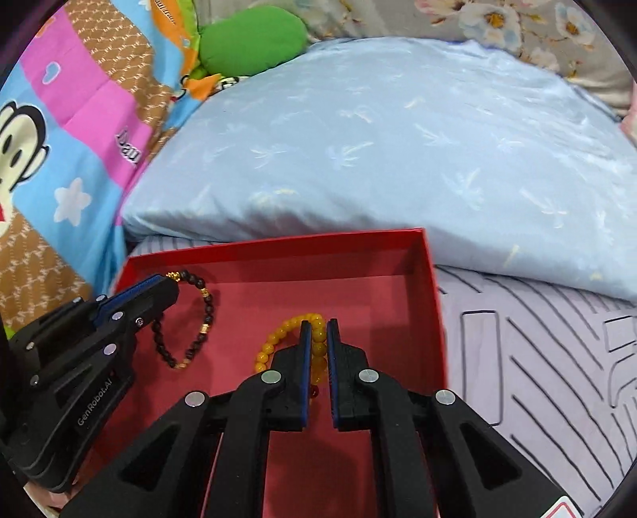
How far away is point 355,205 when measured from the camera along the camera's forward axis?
16.7cm

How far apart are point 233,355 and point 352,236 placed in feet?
0.38

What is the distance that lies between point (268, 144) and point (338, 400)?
24.8 cm

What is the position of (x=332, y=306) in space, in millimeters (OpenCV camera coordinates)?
(8, 25, 165)

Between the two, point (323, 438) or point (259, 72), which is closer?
point (323, 438)

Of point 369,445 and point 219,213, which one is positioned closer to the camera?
point 369,445

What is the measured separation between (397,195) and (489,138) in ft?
0.47

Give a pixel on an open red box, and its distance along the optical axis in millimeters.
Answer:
[431,287], 112 millimeters

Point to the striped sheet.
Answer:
(537, 358)

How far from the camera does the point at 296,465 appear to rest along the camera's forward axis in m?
0.11

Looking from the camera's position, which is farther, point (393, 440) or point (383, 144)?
point (383, 144)

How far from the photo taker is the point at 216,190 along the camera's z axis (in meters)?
0.21

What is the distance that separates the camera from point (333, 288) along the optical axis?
17.0 centimetres

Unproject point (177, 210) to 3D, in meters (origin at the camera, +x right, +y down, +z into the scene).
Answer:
(-0.146, -0.059, 0.219)

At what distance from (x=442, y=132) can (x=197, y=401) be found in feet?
0.89

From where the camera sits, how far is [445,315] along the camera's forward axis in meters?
0.14

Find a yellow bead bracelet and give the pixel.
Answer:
(278, 339)

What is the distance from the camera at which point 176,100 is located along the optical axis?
14.35 inches

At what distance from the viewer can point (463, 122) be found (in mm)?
202

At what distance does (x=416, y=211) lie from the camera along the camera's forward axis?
153 mm
